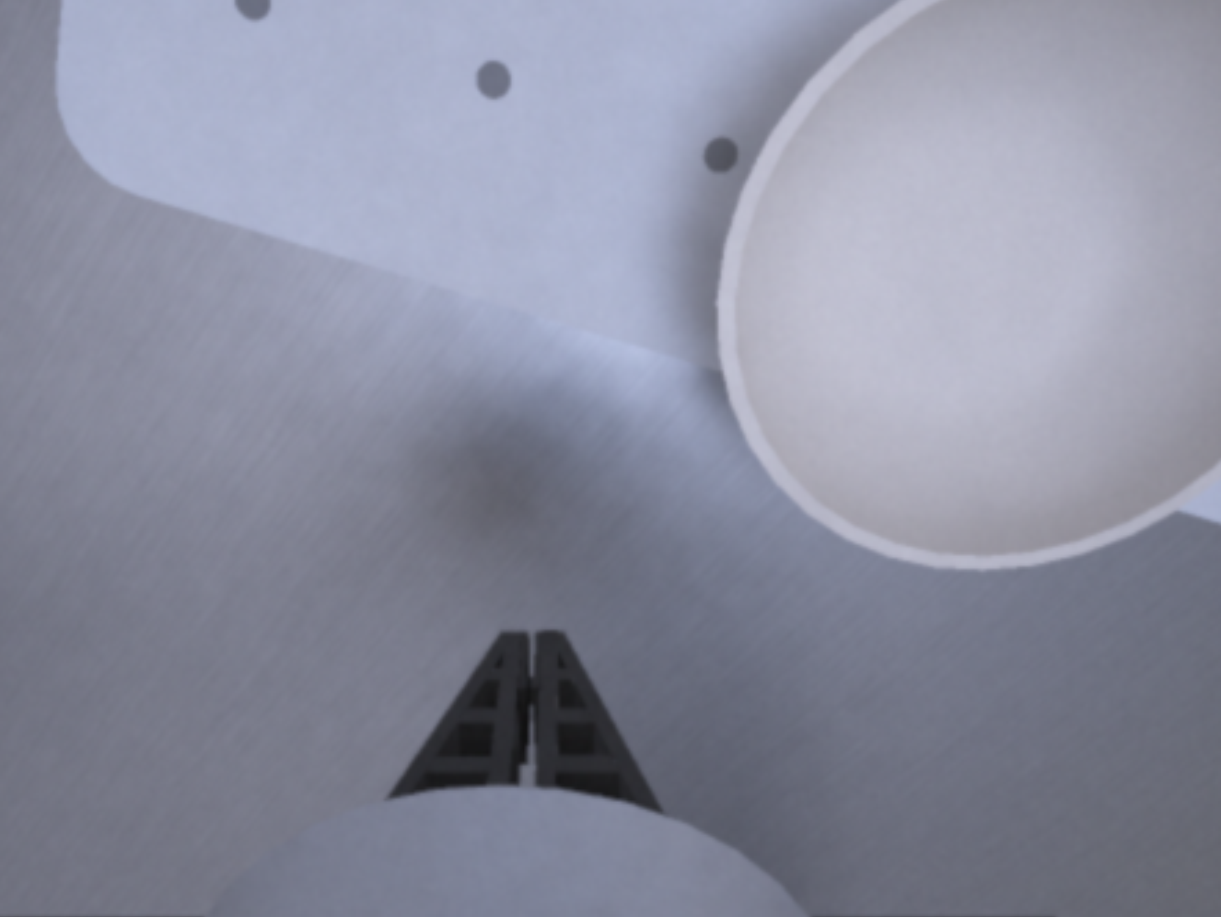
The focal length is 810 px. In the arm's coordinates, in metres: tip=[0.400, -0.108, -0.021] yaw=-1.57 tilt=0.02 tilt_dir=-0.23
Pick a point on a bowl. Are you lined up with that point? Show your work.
Bowl: pixel (1045, 249)
Going straight down, the gripper lands at: (541, 522)
Offset right in the picture ≈ 0.105 m
Offset up in the picture ≈ 0.064 m
Picture right, in the arm's axes = (cos(yaw), sin(yaw)) = (cos(-1.57), sin(-1.57)) = (0.001, -1.000)
Picture up, in the arm's axes = (-sin(yaw), cos(yaw)) = (1.000, 0.001)
Move = offset right · picture right + offset up · picture up = 0.105 · (0.001, -1.000) + 0.064 · (1.000, 0.001) = (0.064, -0.105) m
New position = tip + move = (0.400, -0.108) + (0.064, -0.105) = (0.464, -0.213) m
Distance to move = √(0.064² + (-0.105)²) = 0.123 m
Lined up (within 0.02 m)? 0.123 ≥ 0.02, so no
